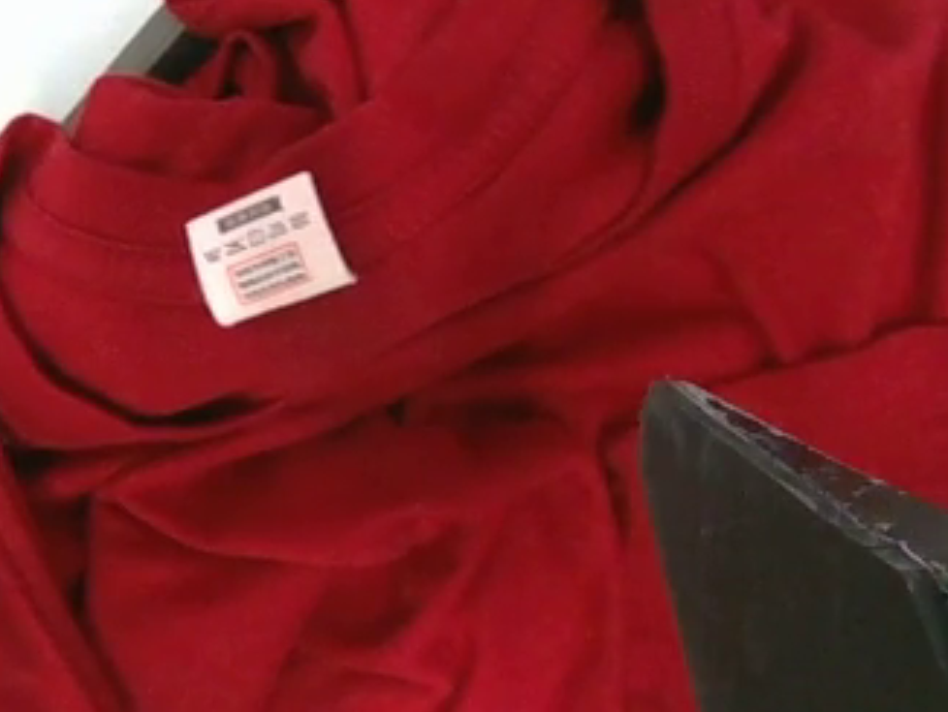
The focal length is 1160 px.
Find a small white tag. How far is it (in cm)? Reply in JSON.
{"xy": [268, 251], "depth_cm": 22.6}
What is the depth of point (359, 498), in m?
0.237
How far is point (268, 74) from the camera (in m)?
0.256
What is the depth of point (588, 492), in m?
0.262
